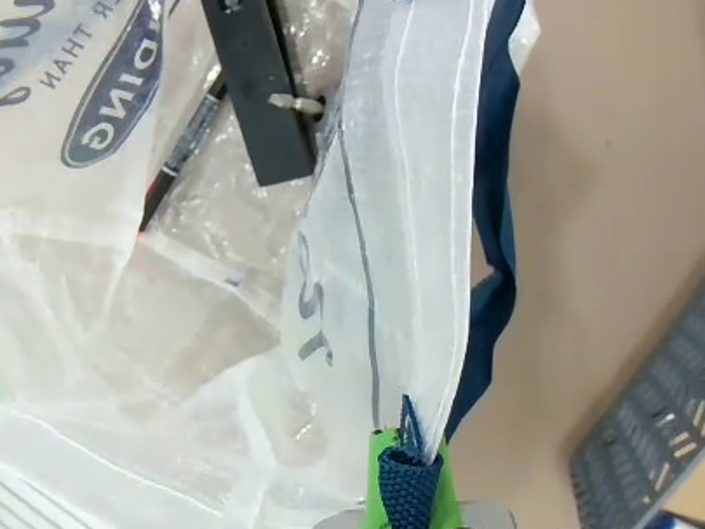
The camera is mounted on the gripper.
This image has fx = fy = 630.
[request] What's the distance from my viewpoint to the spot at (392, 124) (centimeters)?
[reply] about 11.7 centimeters
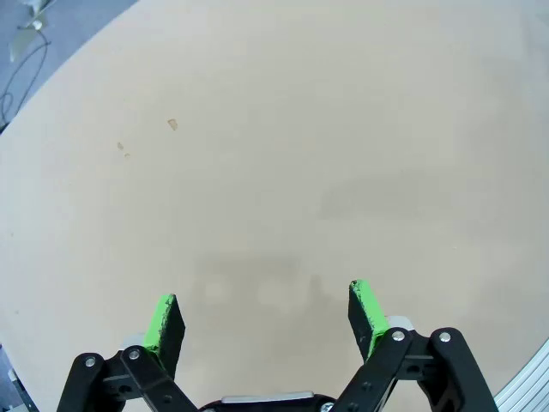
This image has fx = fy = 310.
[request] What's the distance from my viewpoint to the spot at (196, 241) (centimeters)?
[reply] about 26.0 centimeters
